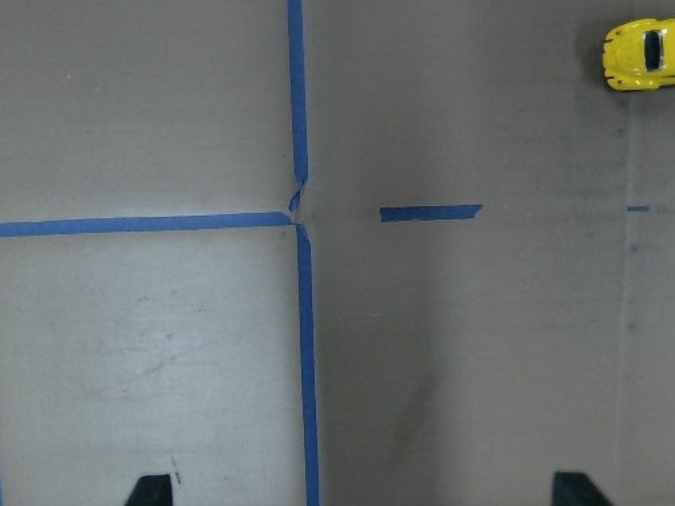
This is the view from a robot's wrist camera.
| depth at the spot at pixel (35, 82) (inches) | 16.7 |
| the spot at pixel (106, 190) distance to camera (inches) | 17.2 |
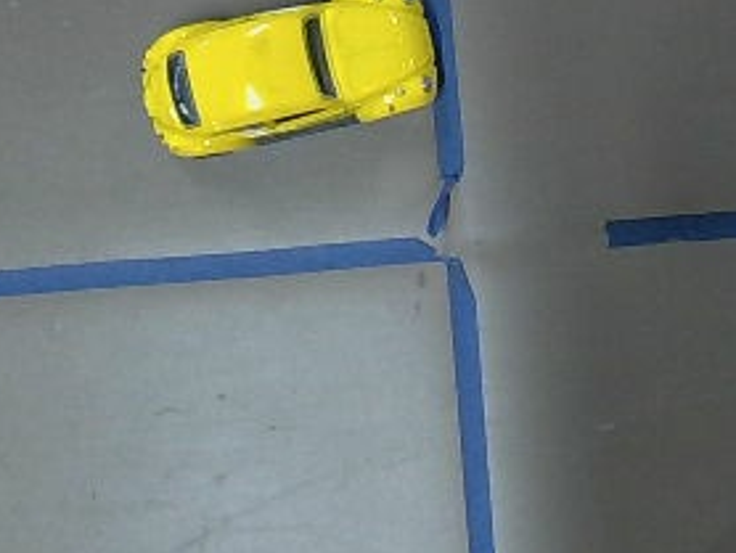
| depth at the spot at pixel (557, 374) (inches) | 18.4 |
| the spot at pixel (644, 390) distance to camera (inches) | 18.3 |
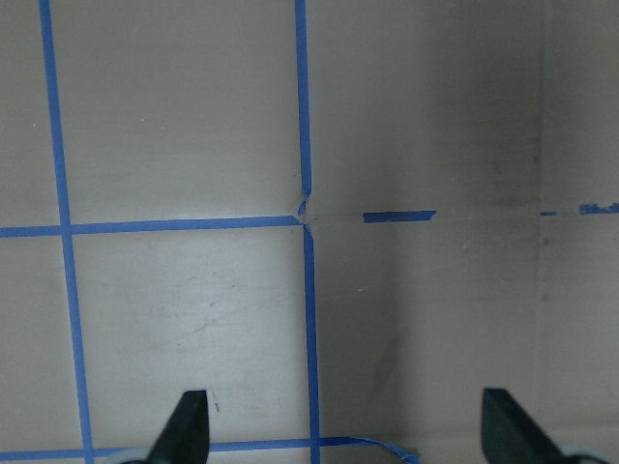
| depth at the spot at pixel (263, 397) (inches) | 18.7 |
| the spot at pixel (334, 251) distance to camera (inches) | 18.1 |
